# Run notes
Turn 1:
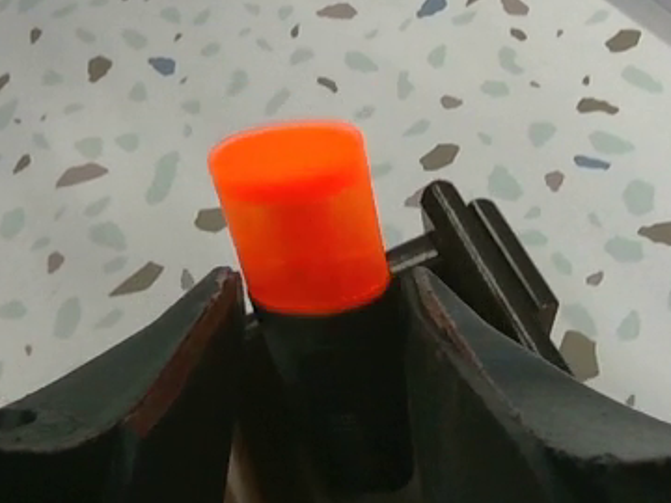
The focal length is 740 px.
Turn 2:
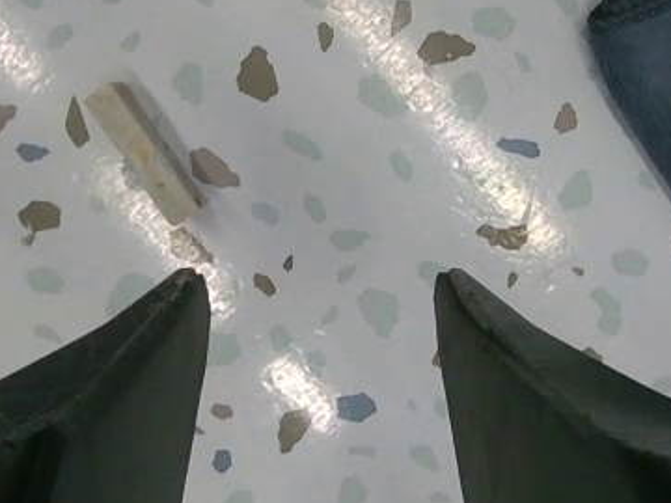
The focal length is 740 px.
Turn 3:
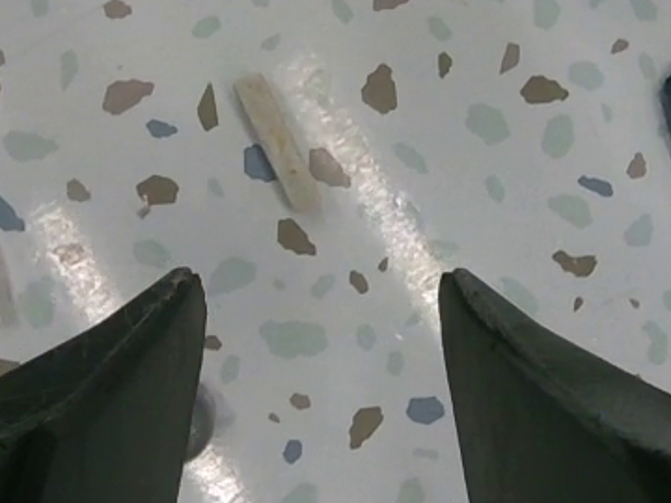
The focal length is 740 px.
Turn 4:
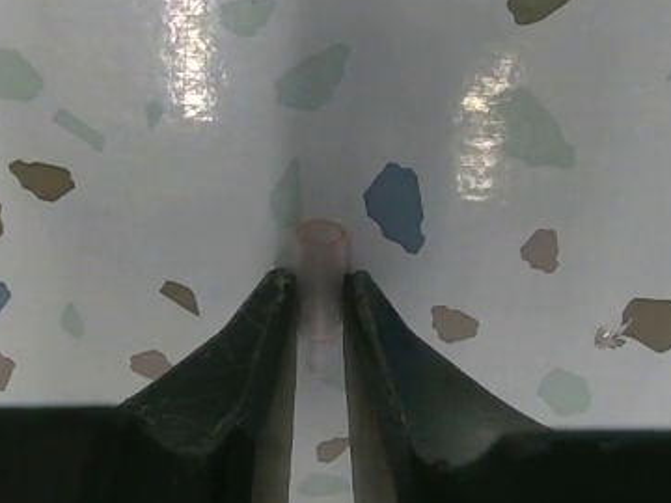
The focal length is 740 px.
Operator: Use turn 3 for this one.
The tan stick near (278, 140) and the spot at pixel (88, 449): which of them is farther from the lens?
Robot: The tan stick near (278, 140).
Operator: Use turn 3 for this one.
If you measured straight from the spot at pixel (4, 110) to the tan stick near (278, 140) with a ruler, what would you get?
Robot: 108 millimetres.
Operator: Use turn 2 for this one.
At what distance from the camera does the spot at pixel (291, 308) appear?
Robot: 284 millimetres.
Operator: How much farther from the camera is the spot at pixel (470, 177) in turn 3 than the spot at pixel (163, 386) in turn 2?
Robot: 193 millimetres.
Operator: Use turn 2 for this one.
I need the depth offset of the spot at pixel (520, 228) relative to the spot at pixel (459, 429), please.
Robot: 152 millimetres.
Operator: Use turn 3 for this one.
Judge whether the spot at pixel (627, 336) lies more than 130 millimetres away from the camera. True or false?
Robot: True.
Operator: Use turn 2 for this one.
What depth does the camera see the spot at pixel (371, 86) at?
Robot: 267 millimetres.
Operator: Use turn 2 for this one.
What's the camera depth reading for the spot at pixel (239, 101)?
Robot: 267 millimetres.
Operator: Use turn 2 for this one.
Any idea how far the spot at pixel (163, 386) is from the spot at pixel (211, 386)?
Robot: 183 millimetres.
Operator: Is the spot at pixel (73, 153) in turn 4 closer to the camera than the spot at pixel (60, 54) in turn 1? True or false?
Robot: True.
